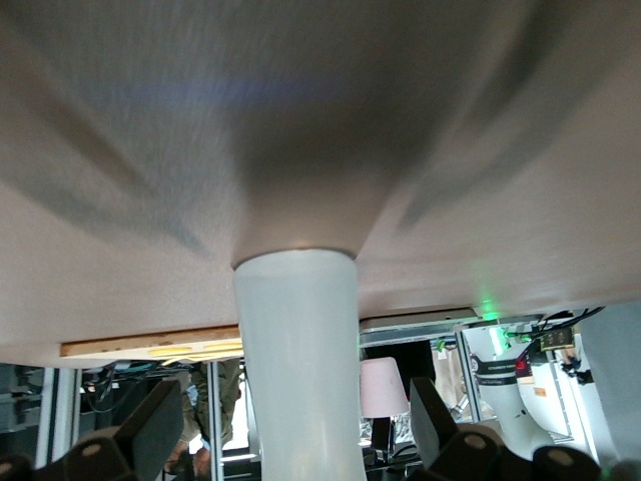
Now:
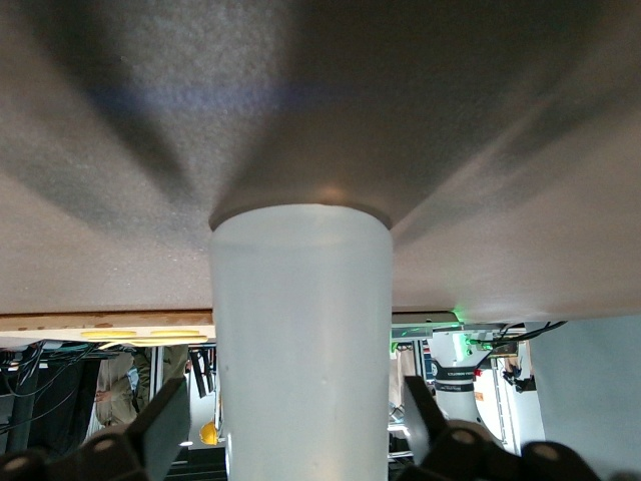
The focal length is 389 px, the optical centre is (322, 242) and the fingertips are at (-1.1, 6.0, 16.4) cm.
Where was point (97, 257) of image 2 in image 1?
[160, 293]
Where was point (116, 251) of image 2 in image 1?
[173, 288]
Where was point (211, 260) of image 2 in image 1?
[235, 292]
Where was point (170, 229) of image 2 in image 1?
[207, 273]
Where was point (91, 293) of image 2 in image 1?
[156, 318]
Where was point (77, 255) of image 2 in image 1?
[148, 293]
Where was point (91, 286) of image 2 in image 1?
[156, 313]
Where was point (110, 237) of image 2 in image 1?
[169, 281]
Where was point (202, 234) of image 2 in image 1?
[228, 274]
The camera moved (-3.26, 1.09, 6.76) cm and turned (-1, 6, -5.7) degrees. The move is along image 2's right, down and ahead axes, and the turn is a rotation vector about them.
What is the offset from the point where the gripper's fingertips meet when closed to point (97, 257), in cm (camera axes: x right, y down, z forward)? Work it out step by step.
Same point in image 1: (160, 293)
Lens distortion: small, but there's too little parallax to triangulate reliably
Depth by eye: about 18.3 cm
Right of the camera = (x - centre x) * depth / focal length = (97 - 322) * 18.3 / 389 = -10.6 cm
Down from the camera = (y - centre y) * depth / focal length = (257 - 242) * 18.3 / 389 = 0.7 cm
Offset = (right, down, depth) - fingertips = (-10.6, 0.7, 18.3) - (-1.1, 6.0, 16.4) = (-9.5, -5.3, 1.9) cm
Between the fingers? no
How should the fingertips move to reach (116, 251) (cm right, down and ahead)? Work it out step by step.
Same point in image 1: (173, 288)
Lens distortion: small, but there's too little parallax to triangulate reliably
Depth by eye: about 17.4 cm
Right of the camera = (x - centre x) * depth / focal length = (116 - 322) * 17.4 / 389 = -9.2 cm
Down from the camera = (y - centre y) * depth / focal length = (251 - 242) * 17.4 / 389 = 0.4 cm
Offset = (right, down, depth) - fingertips = (-9.2, 0.4, 17.4) - (-1.1, 6.0, 16.4) = (-8.1, -5.6, 1.0) cm
Between the fingers? no
